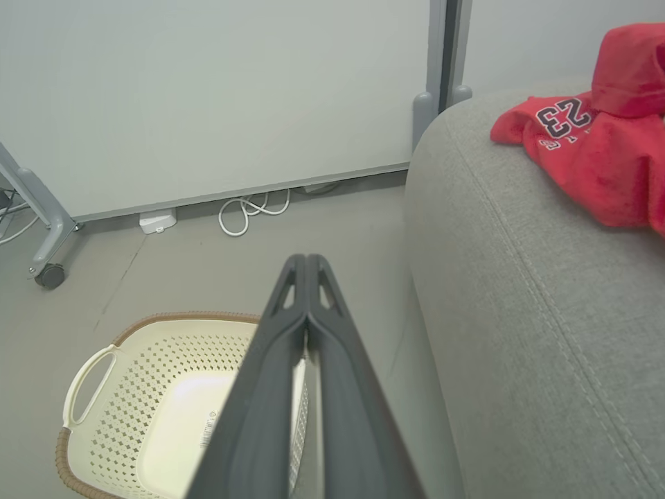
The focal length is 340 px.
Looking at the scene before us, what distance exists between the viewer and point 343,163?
806 millimetres

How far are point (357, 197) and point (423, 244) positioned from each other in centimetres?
47.7

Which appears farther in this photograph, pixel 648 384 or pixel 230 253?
pixel 230 253

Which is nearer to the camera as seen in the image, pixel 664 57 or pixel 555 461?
pixel 555 461

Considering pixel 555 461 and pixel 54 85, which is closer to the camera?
pixel 555 461

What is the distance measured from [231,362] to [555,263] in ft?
1.524

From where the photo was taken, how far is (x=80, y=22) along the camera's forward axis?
1.811ft

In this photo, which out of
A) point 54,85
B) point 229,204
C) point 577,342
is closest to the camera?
point 577,342

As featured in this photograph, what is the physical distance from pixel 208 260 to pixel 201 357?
0.988 feet

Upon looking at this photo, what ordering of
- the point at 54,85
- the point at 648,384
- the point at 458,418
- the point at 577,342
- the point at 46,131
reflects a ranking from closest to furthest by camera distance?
1. the point at 648,384
2. the point at 577,342
3. the point at 458,418
4. the point at 54,85
5. the point at 46,131

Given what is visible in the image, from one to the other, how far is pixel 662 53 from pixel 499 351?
8.48 inches

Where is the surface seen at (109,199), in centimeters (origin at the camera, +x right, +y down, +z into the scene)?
(-57.5, -13.0, 82.2)

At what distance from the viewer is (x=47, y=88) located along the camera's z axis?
0.623 m

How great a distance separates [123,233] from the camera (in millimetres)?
896

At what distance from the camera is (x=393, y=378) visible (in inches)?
21.24

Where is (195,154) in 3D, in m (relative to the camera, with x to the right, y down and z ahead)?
(-0.318, -0.220, 0.758)

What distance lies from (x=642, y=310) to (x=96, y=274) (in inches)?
38.29

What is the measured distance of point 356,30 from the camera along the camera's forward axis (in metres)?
0.609

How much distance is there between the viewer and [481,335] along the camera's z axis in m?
0.266

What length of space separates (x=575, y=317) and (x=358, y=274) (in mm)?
498

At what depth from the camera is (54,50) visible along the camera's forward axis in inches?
22.79

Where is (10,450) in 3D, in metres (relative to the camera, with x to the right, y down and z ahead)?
(-0.547, 0.345, 0.512)

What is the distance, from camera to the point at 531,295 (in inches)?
9.19
